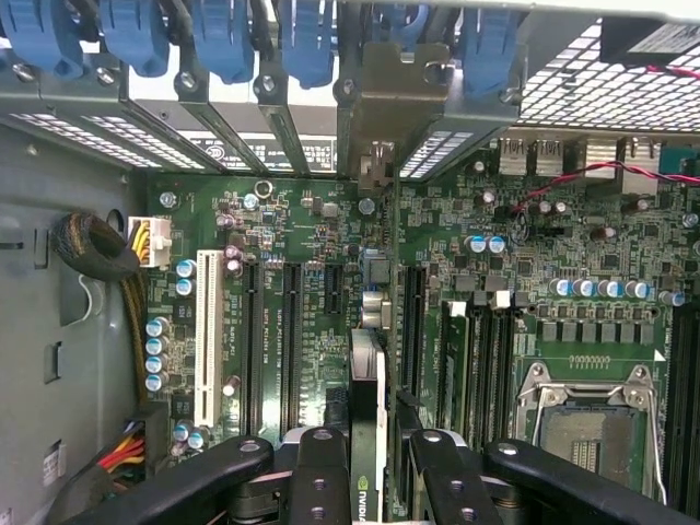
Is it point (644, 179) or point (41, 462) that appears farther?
point (644, 179)

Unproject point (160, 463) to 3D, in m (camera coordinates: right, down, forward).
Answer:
(-0.091, 0.095, 0.207)

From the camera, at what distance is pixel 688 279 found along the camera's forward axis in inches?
8.87

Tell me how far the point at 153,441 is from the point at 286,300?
91mm

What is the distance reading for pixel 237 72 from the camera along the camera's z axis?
103 mm

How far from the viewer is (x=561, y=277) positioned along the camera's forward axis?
223 millimetres

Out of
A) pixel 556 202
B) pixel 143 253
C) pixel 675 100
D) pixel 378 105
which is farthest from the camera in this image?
pixel 556 202

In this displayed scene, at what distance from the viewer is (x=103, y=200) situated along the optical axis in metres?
0.19

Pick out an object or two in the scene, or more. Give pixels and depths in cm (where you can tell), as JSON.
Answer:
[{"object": "gpu", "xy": [369, 426]}, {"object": "motherboard", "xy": [272, 219], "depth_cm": 21.9}]

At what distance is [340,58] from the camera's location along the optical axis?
0.347 feet

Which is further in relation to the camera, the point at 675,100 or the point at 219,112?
the point at 675,100

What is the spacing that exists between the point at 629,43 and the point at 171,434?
23.5 cm

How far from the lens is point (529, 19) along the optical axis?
0.10m

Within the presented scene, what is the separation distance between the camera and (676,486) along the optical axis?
22.8 cm

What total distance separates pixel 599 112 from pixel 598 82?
32 mm

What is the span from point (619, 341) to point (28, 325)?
26.5 cm

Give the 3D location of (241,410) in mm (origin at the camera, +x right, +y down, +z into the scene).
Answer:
(-55, 73, 219)

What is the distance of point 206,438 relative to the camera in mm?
217
